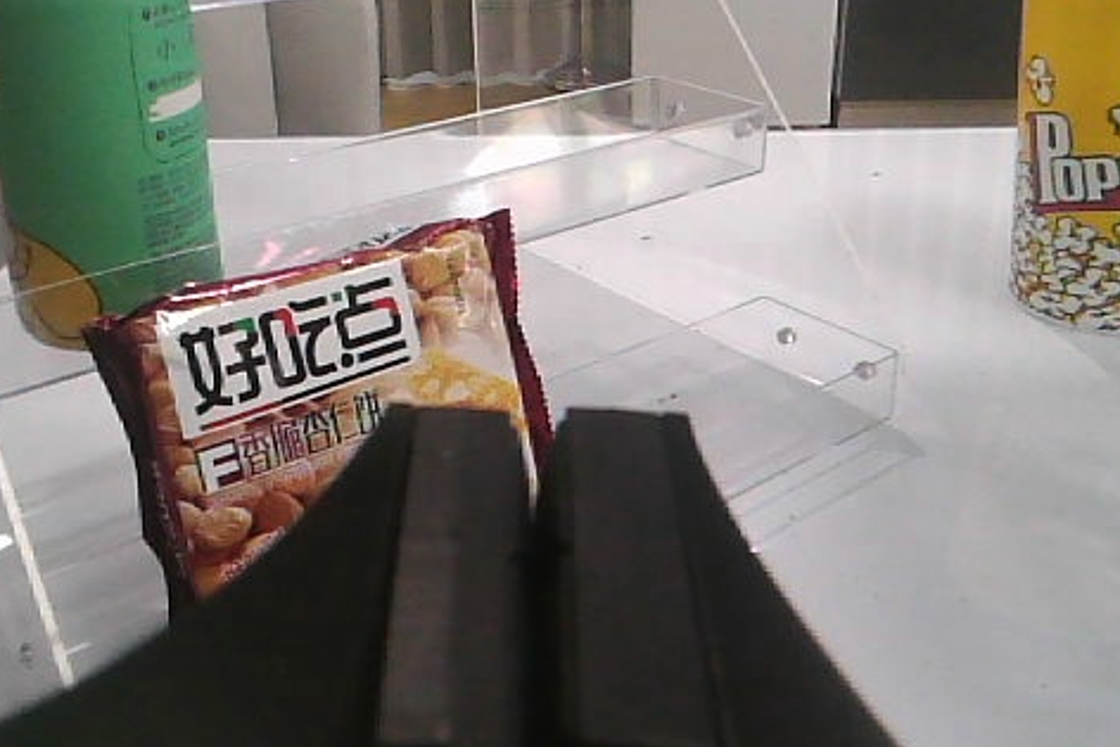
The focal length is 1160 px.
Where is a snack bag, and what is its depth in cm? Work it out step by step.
Position in the image: (319, 401)
Opposite edges: (137, 461), (528, 346)
Apparent span = √((528 - 137)² + (461 - 346)²) = 408 px
Physical span ≈ 13.2 cm
Depth = focal length × physical span / apparent span = 1160 × 13.2 / 408 = 37.5 cm
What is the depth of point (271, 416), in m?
0.345
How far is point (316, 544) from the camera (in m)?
0.089
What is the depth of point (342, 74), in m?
1.639
